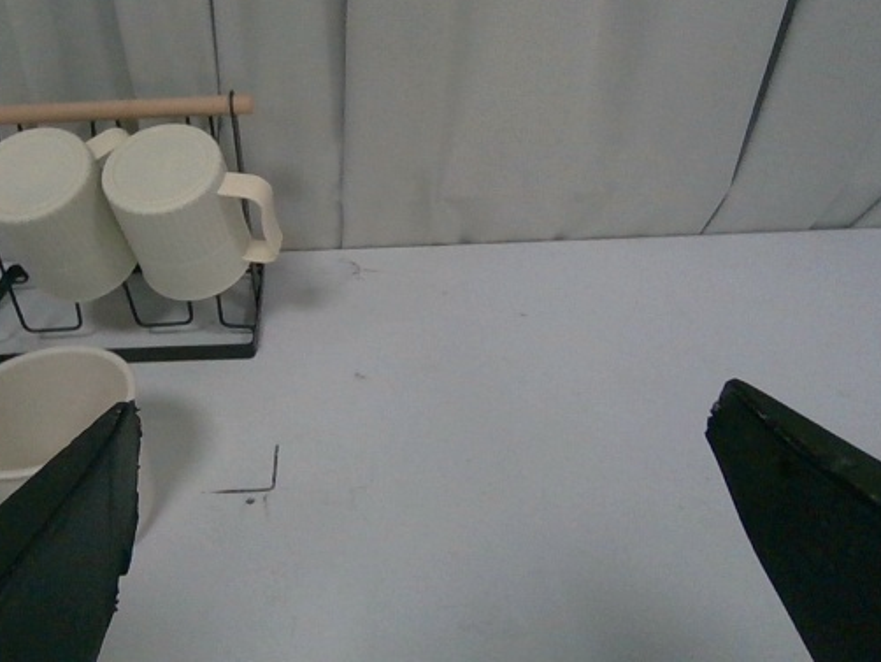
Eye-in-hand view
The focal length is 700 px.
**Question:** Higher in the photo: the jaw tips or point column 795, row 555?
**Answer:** The jaw tips

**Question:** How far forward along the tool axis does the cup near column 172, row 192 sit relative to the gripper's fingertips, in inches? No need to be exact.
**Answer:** 12 inches

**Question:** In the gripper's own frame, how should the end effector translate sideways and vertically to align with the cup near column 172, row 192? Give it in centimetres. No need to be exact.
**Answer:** Left 11 centimetres, down 11 centimetres

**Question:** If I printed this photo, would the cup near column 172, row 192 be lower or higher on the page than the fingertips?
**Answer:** Higher

